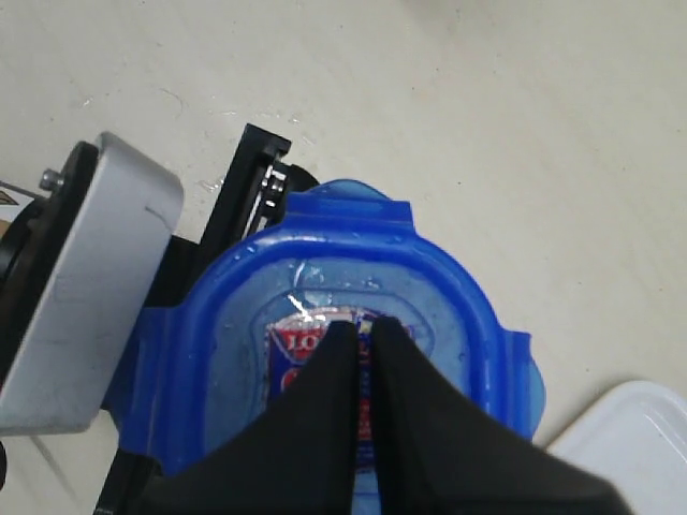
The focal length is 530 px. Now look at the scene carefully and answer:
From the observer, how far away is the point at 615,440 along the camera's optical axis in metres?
0.303

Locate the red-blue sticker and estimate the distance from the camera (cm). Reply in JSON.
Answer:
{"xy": [291, 348], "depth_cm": 12.7}

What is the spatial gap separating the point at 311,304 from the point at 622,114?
30.1 centimetres

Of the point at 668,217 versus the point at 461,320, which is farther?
the point at 668,217

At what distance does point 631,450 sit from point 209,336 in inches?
11.04

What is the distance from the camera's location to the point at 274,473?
59 millimetres

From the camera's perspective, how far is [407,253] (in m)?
0.130

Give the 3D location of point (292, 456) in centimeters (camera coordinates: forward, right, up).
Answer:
(6.4, -0.6, -2.7)

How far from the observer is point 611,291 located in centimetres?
32.1

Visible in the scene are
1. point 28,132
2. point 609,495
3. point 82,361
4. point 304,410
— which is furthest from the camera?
point 28,132

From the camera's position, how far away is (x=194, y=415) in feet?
0.403

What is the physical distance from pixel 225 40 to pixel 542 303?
0.819 feet

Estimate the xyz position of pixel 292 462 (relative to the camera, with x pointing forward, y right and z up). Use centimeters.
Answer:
(6.2, -0.6, -2.6)

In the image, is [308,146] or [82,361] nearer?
[82,361]

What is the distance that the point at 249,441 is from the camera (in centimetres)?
6.8

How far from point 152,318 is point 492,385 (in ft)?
0.278

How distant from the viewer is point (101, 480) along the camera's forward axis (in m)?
0.278

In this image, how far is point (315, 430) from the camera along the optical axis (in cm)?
7.1
